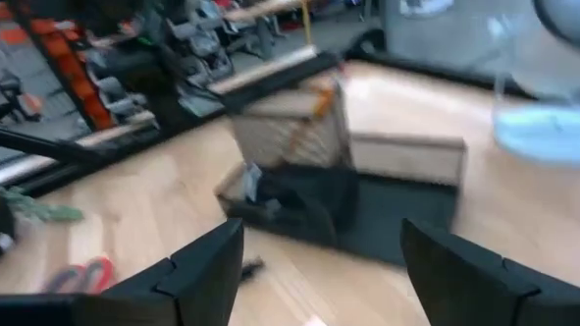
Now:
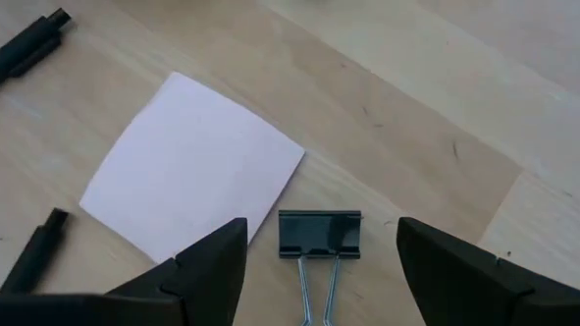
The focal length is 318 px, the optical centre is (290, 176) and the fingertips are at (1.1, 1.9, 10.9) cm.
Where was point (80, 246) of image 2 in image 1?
out of view
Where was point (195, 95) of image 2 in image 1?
out of view
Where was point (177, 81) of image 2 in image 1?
[314, 323]
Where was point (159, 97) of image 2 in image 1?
out of view
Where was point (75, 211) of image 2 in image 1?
out of view
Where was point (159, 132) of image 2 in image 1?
out of view
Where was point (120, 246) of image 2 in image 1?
out of view
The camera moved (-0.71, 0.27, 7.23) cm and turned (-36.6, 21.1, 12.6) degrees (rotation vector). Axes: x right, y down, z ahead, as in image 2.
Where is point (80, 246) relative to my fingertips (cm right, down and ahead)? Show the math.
Match in image 1: out of view, so can't triangulate
Depth ≈ 13.7 cm
Right of the camera = (x - centre x) · depth / focal length = (80 - 290) · 13.7 / 318 = -9.0 cm
Down from the camera = (y - centre y) · depth / focal length = (246 - 176) · 13.7 / 318 = 3.0 cm
Offset = (right, down, depth) - fingertips = (-9.0, 3.0, 13.7) - (1.1, 1.9, 10.9) = (-10.1, 1.1, 2.8) cm
Is that point where the fingertips would close? no
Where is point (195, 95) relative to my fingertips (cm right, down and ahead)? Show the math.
Match in image 1: out of view, so can't triangulate
Depth ≈ 14.5 cm
Right of the camera = (x - centre x) · depth / focal length = (195 - 290) · 14.5 / 318 = -4.3 cm
Down from the camera = (y - centre y) · depth / focal length = (95 - 176) · 14.5 / 318 = -3.7 cm
Offset = (right, down, depth) - fingertips = (-4.3, -3.7, 14.5) - (1.1, 1.9, 10.9) = (-5.4, -5.6, 3.6) cm
Is that point where the fingertips would close? no
